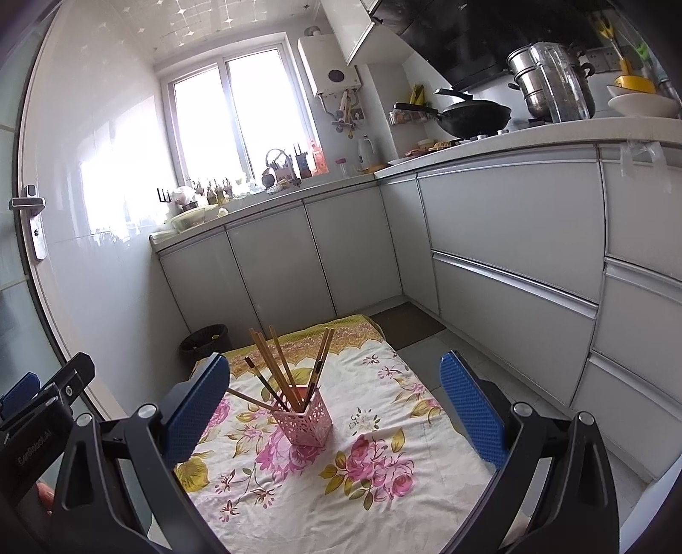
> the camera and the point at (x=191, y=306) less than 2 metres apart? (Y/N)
Y
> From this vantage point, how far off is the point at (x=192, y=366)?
1.01 metres
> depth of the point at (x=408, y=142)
1.48 metres
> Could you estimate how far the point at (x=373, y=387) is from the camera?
0.54 metres
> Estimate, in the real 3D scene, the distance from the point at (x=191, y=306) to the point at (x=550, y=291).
1.48 metres
